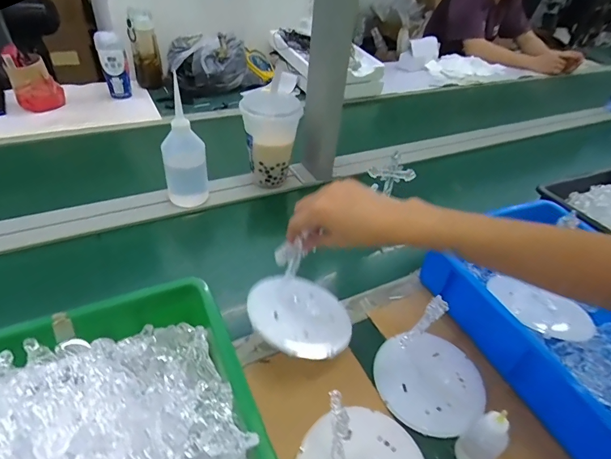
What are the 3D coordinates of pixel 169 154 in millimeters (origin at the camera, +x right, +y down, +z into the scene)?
(-228, -127, 644)

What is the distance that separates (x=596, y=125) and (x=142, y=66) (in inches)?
55.29

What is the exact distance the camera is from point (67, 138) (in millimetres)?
930

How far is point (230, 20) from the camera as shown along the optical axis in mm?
1415

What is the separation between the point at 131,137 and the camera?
94.9 cm

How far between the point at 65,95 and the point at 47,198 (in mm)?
284

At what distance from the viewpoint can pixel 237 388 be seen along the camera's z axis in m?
0.357

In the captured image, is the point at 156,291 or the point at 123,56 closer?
the point at 156,291

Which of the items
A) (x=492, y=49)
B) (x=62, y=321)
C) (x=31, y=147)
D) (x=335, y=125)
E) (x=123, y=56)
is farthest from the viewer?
(x=492, y=49)

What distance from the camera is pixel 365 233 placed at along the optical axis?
37.2cm

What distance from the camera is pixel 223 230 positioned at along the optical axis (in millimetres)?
808

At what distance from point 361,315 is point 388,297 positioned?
0.201 ft

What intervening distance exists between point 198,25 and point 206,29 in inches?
1.45

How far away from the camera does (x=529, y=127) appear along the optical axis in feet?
3.723

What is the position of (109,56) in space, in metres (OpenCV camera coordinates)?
(-0.512, -0.452, 1.000)

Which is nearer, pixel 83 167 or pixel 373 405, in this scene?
pixel 373 405

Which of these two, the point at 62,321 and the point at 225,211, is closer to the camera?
the point at 62,321

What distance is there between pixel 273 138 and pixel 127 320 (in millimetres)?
416

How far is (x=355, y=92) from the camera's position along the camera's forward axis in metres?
1.257

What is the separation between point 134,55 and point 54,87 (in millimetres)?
247

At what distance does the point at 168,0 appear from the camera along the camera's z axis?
144.3 centimetres

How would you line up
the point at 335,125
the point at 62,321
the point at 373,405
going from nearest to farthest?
the point at 62,321 < the point at 373,405 < the point at 335,125

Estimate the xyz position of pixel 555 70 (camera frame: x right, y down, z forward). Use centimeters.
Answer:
(114.8, -72.9, 176.9)
